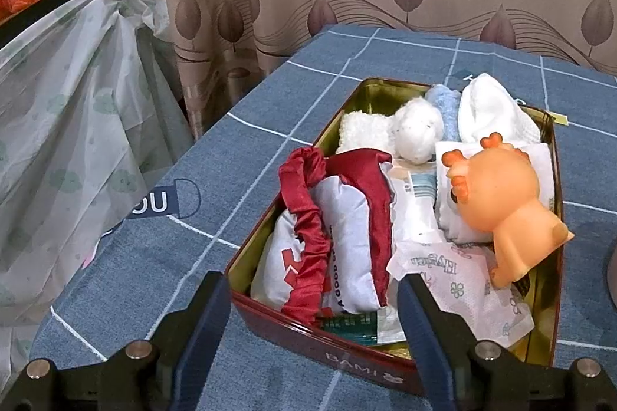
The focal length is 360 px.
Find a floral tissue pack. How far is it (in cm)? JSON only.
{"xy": [461, 293], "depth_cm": 16.1}
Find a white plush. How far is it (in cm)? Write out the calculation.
Position in the image: (417, 128)
Edges: (391, 130), (443, 130)
Apparent size = 443 - 391 = 52 px
Actual size ≈ 3.7 cm
Distance from the camera = focal length · actual size / apparent size = 360 · 3.7 / 52 = 25.6 cm
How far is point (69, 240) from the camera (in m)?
0.576
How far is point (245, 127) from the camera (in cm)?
35.2
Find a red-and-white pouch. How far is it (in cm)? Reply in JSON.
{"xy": [337, 240], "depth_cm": 18.5}
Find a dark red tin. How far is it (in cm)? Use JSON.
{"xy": [367, 355], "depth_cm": 14.9}
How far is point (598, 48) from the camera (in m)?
0.373
